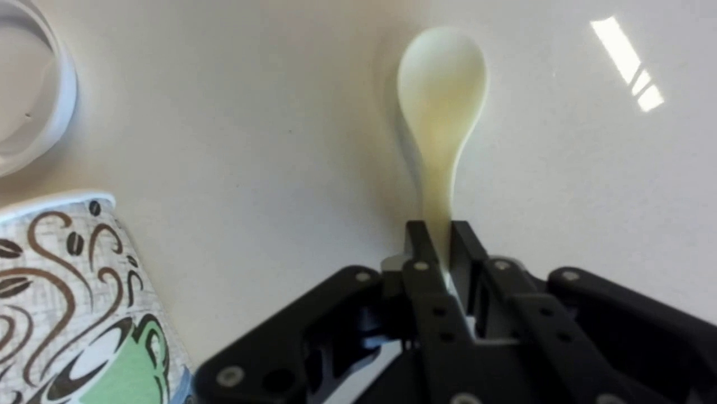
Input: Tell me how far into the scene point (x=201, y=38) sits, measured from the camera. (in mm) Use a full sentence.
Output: From the lens, point (x=201, y=38) is about 194 mm away.
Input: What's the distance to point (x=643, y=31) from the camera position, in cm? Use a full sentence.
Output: The range from the camera to point (x=643, y=31) is 17.1 cm.
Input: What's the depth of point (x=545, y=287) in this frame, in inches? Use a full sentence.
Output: Point (x=545, y=287) is at a depth of 4.9 in.
